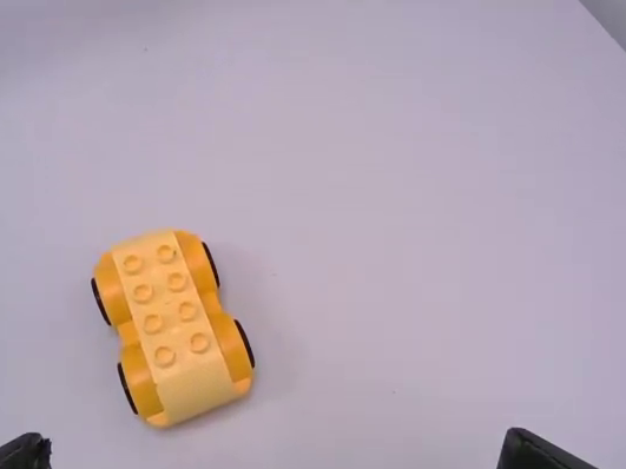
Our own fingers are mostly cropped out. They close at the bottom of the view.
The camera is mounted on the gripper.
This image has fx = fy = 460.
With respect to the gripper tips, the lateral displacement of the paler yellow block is 4cm left.
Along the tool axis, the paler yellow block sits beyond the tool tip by 10cm.
